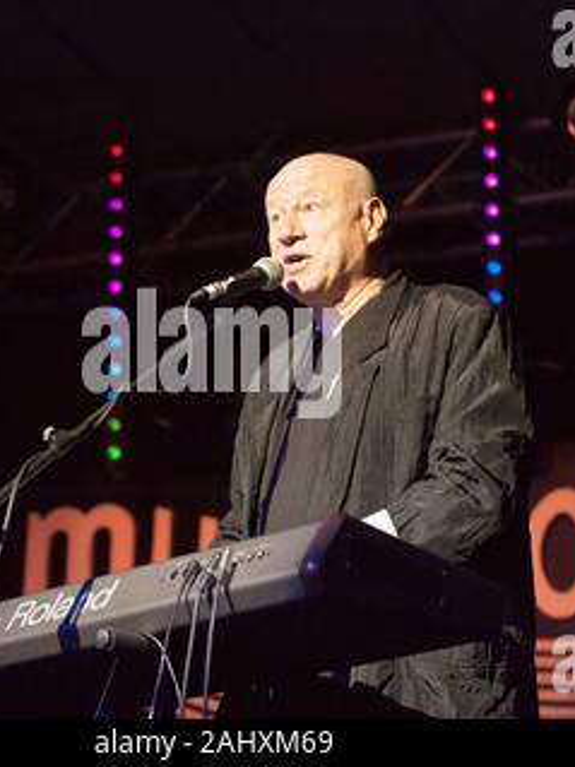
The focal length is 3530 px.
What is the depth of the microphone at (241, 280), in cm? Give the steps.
Edges: (186, 304), (275, 261)
True size across the view ≈ 16.2 cm
Size in the image = √((275 - 186)² + (304 - 261)²) = 99 px
Distance from the camera = focal length × true size / size in the image = 3530 × 16.2 / 99 = 577.6 cm
